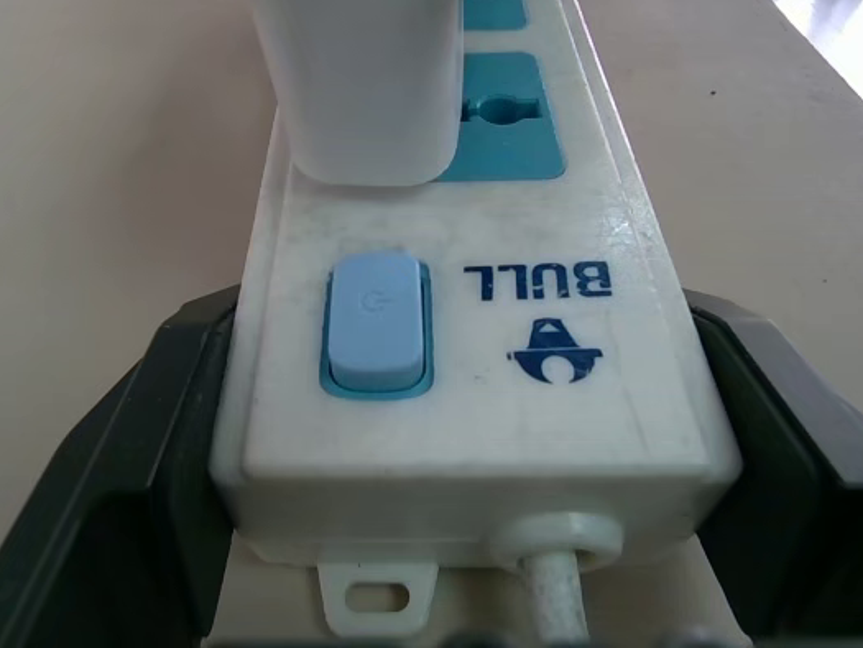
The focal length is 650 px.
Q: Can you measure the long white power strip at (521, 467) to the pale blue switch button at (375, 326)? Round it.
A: About 1 in
